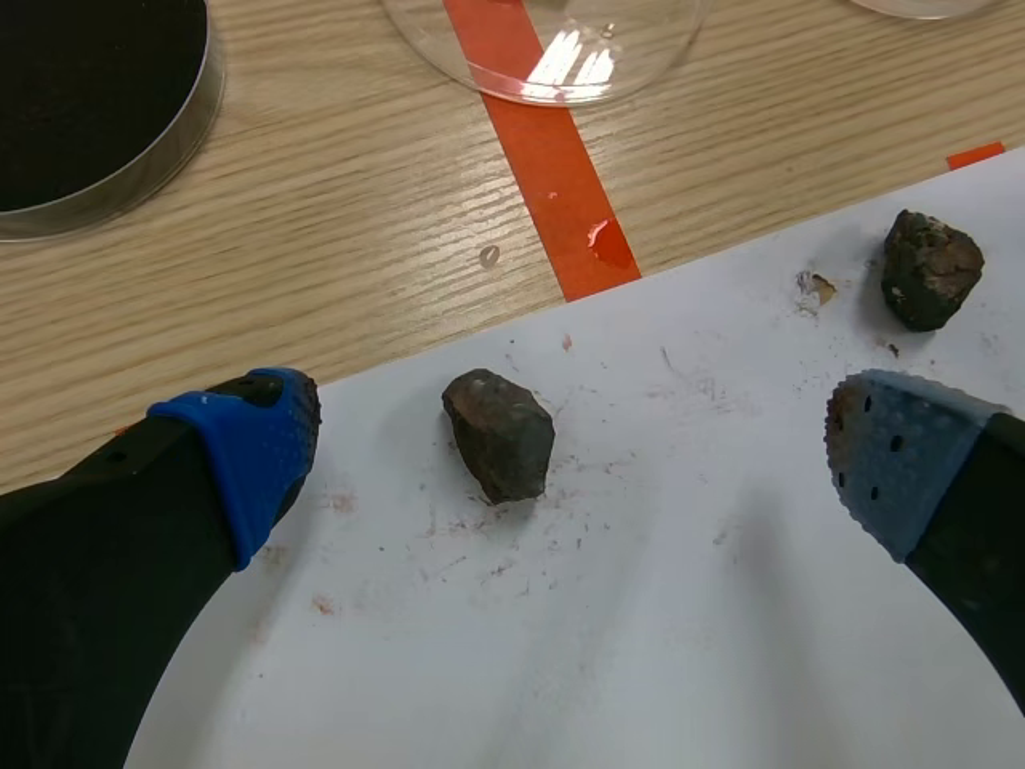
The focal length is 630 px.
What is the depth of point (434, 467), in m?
0.14
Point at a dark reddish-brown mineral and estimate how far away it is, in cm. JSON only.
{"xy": [503, 431], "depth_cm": 11.9}
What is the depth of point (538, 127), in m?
0.16
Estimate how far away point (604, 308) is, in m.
0.15
